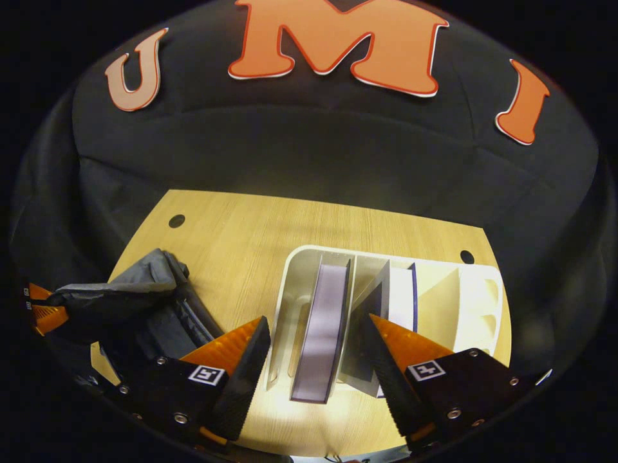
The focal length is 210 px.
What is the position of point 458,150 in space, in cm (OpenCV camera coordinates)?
(33.1, -20.8, 33.8)

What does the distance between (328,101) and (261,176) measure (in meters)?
0.287

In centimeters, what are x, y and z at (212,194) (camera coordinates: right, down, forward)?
(-31.7, -13.9, 62.1)

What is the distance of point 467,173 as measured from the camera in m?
0.384

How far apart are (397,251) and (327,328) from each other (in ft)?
1.235

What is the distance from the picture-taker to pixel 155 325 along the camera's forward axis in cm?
28.2

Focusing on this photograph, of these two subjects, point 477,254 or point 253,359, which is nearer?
point 253,359

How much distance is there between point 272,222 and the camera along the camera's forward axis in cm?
53.7

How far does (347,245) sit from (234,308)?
0.305 m

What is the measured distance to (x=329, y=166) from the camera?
0.463 metres

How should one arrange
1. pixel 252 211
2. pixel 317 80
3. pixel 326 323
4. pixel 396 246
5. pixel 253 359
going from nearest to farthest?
pixel 253 359, pixel 326 323, pixel 317 80, pixel 396 246, pixel 252 211

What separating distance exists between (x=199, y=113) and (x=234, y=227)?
0.345 metres

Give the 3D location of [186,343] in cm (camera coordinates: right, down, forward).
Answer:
(-21.7, 22.3, 26.7)

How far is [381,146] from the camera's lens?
388 mm

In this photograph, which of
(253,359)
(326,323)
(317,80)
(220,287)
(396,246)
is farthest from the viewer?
(396,246)

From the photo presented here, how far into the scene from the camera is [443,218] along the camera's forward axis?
54.6 centimetres

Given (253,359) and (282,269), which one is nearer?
(253,359)

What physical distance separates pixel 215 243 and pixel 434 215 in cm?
62.7

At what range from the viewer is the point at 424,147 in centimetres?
36.1

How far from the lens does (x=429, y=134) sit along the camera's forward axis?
0.329 meters

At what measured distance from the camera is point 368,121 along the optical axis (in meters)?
0.338

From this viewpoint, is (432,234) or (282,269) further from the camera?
(432,234)

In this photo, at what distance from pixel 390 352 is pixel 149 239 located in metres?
0.674
